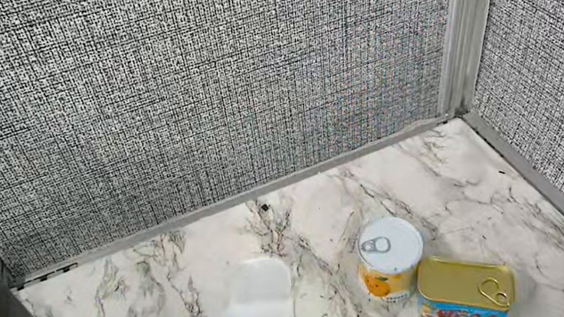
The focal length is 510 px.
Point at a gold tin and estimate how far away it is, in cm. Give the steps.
Position in the image: (467, 295)
Opposite edges: (417, 289), (515, 300)
Span in pixels = sqrt((515 - 417)^2 + (300 - 289)^2) = 99 px
Physical span: about 10.2 cm
Depth = focal length * physical span / span in pixels = 510 * 10.2 / 99 = 52.5 cm
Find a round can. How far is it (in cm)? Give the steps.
Position in the image: (391, 243)
Opposite edges: (359, 258), (420, 258)
Span in pixels = 420 - 359 = 61 px
Physical span: about 6.9 cm
Depth = focal length * physical span / span in pixels = 510 * 6.9 / 61 = 57.7 cm
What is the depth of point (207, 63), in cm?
66.5
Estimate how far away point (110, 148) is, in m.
0.677
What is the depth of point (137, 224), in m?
0.768
